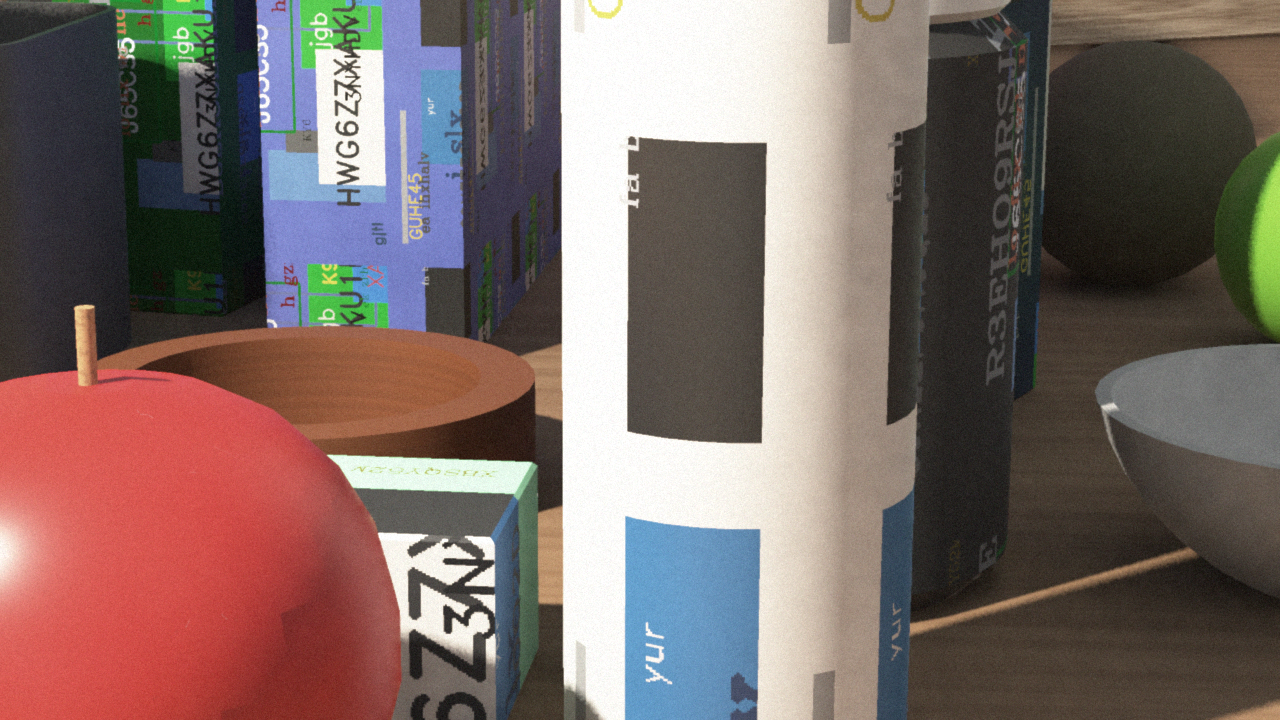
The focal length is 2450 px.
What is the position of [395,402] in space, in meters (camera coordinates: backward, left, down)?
(-0.559, 0.056, 0.010)

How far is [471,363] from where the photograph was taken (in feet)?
1.76

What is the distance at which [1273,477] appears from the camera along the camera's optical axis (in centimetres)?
42.5

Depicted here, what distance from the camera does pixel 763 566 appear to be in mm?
347

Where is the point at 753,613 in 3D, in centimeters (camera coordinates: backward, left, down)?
(-34.8, -1.6, 3.6)

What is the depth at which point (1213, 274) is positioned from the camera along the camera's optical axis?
29.56 inches

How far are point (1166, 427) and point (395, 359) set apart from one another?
0.17 meters

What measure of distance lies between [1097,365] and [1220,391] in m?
0.13

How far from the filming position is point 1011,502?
0.52 metres

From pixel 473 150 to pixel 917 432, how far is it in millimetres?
224

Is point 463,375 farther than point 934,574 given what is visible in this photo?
Yes

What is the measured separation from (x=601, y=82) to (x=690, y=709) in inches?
3.58

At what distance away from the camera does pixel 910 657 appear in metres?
0.43

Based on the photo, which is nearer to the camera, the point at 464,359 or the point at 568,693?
the point at 568,693

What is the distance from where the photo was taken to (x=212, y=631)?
0.29 meters

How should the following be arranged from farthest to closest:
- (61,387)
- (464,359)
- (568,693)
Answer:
(464,359), (568,693), (61,387)

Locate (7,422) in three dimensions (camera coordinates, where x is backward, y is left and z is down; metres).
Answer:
(-0.306, 0.079, 0.008)

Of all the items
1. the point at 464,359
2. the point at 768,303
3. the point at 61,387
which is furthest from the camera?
the point at 464,359

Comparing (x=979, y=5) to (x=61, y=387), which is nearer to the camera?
(x=61, y=387)

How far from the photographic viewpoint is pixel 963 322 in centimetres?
43.7

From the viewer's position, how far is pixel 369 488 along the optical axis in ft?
1.33

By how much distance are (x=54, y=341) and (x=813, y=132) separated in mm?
306
